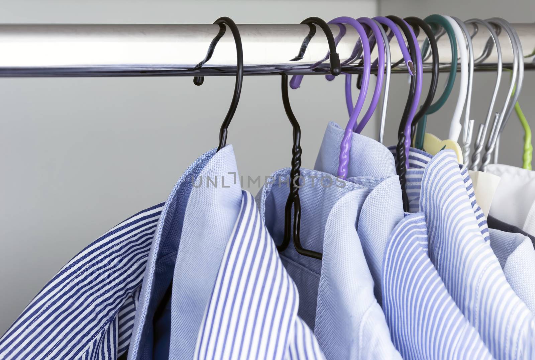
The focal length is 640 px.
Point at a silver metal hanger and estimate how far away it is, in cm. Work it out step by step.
Location: (495, 94)
Endpoints: (476, 170), (492, 25)
Apparent span = √((492 - 476)² + (170 - 25)²) = 146 px
Physical span ≈ 12.4 cm
Depth = focal length × physical span / apparent span = 640 × 12.4 / 146 = 54.4 cm
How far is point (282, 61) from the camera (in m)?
0.479
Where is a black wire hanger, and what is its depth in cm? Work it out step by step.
Location: (298, 150)
Endpoints: (281, 251), (318, 19)
Apparent span = √((318 - 281)² + (251 - 19)²) = 235 px
Physical span ≈ 18.4 cm
Depth = focal length × physical span / apparent span = 640 × 18.4 / 235 = 50.1 cm
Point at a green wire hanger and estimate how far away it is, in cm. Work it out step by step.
Location: (451, 76)
Endpoints: (421, 149), (446, 19)
Apparent span = √((446 - 421)² + (149 - 19)²) = 132 px
Physical span ≈ 11.0 cm
Depth = focal length × physical span / apparent span = 640 × 11.0 / 132 = 53.3 cm
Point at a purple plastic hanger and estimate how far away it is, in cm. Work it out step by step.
Location: (361, 95)
Endpoints: (343, 178), (359, 24)
Apparent span = √((359 - 343)² + (178 - 24)²) = 155 px
Physical span ≈ 11.7 cm
Depth = focal length × physical span / apparent span = 640 × 11.7 / 155 = 48.3 cm
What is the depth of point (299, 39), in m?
0.482
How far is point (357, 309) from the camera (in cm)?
40.8
